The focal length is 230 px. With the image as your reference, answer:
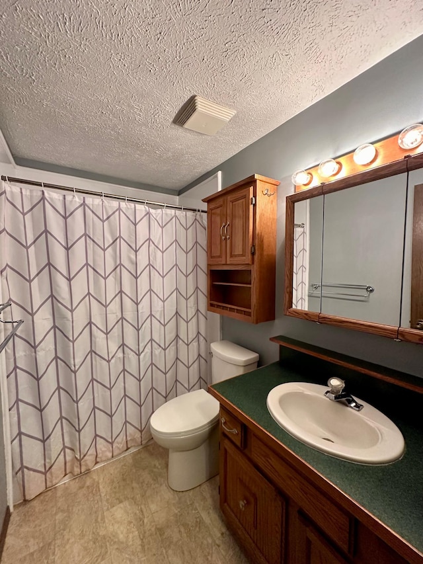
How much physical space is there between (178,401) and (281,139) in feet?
6.33

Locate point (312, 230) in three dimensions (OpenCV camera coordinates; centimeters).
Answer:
(56, -28, 125)

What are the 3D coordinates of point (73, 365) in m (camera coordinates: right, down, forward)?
(-0.95, 0.57, 1.56)

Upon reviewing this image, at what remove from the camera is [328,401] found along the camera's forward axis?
3.48 ft

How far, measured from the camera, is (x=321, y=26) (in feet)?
2.82

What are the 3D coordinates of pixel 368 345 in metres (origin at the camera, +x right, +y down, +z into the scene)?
(0.76, 0.31, 1.09)

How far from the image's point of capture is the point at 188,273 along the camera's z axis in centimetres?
202

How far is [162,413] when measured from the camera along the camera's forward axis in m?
1.52

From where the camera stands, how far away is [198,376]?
7.06 ft

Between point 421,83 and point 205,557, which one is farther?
point 205,557

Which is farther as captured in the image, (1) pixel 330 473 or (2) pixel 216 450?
(2) pixel 216 450

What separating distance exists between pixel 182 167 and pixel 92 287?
1.31m

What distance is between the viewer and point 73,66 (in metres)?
1.00

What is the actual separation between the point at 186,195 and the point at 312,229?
66.1 inches

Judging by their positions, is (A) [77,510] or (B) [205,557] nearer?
(B) [205,557]

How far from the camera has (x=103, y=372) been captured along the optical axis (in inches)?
66.1

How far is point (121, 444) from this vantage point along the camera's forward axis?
179 centimetres

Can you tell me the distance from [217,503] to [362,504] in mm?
1182

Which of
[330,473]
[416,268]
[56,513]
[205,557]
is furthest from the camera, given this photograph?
[56,513]

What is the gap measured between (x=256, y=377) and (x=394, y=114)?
1.42 meters

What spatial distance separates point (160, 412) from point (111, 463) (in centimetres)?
68

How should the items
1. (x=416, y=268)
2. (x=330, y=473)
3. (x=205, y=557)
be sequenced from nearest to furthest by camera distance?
(x=330, y=473) < (x=416, y=268) < (x=205, y=557)

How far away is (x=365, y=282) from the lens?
3.47 feet
